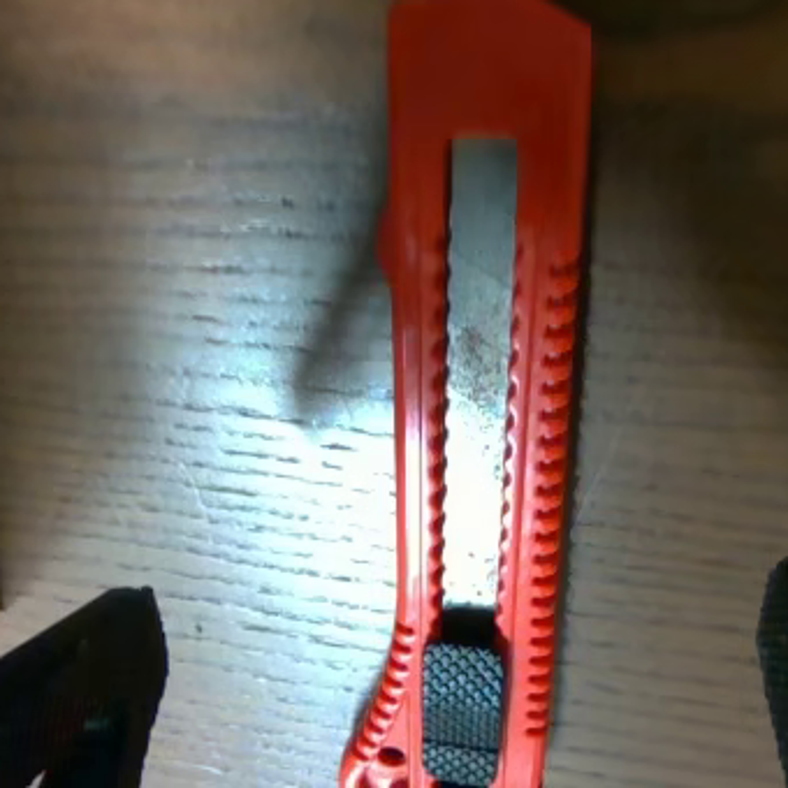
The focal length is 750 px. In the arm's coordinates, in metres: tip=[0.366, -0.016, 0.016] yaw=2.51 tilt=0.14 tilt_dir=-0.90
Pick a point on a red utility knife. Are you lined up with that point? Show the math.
Red utility knife: pixel (492, 49)
Spot straight below the gripper: (455, 538)
Error right in the image ≈ 0.004 m
Error up in the image ≈ 0.070 m
Image right, in the arm's axes = (cos(yaw), sin(yaw)) = (cos(2.51), sin(2.51)) = (-0.807, 0.590)
Image up, in the arm's axes = (-sin(yaw), cos(yaw)) = (-0.590, -0.807)
Move = error right * image right + error up * image up = 0.004 * (-0.807, 0.590) + 0.070 * (-0.590, -0.807) = (-0.045, -0.054) m
New position = tip + move = (0.366, -0.016) + (-0.045, -0.054) = (0.321, -0.070) m
Distance to move = sqrt((-0.045)^2 + (-0.054)^2) = 0.070 m
Lined up (within 0.02 m)? 0.070 >= 0.02, so no
